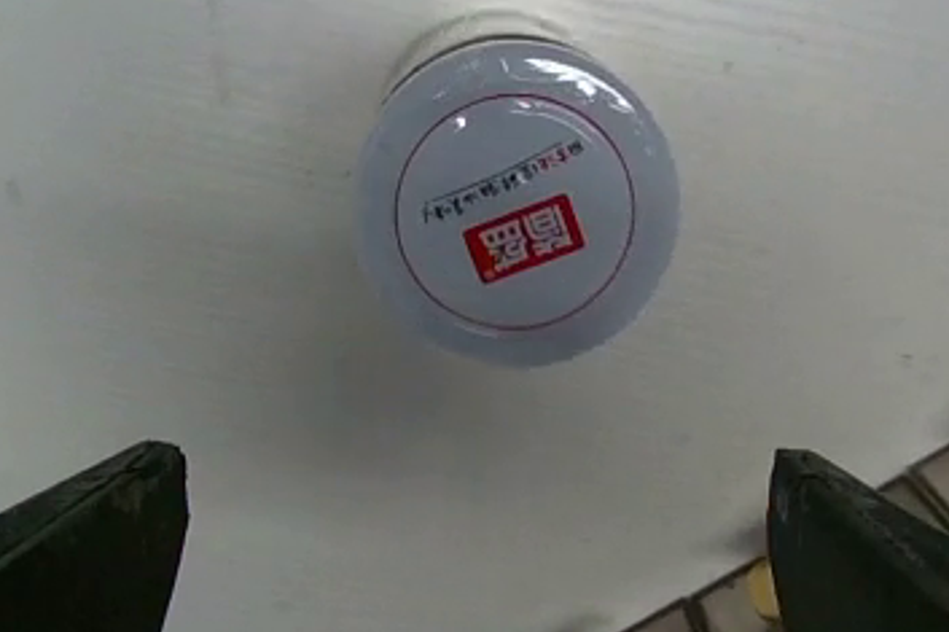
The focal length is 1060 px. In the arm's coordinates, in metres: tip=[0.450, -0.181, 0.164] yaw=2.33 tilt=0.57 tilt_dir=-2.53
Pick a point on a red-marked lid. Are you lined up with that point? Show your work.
Red-marked lid: pixel (517, 227)
Going straight down, the gripper lands at: (457, 346)
Error right in the image ≈ 0.011 m
Error up in the image ≈ 0.024 m
Image right, in the arm's axes = (cos(yaw), sin(yaw)) = (cos(2.33), sin(2.33)) = (-0.688, 0.725)
Image up, in the arm's axes = (-sin(yaw), cos(yaw)) = (-0.725, -0.688)
Move = error right × image right + error up × image up = 0.011 × (-0.688, 0.725) + 0.024 × (-0.725, -0.688) = (-0.025, -0.009) m
Target = tip + move = (0.450, -0.181) + (-0.025, -0.009) = (0.425, -0.190) m
Distance to move = √((-0.025)² + (-0.009)²) = 0.027 m
Lined up (within 0.02 m)? 0.027 ≥ 0.02, so no
